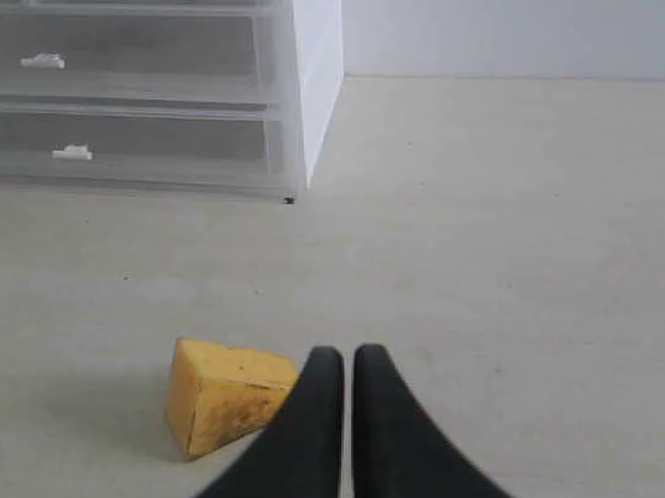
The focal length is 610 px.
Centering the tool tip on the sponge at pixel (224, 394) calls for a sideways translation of 5.7 centimeters to the left.
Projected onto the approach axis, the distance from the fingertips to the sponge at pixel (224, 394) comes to 13.9 centimeters.
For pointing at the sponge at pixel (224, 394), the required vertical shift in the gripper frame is down.
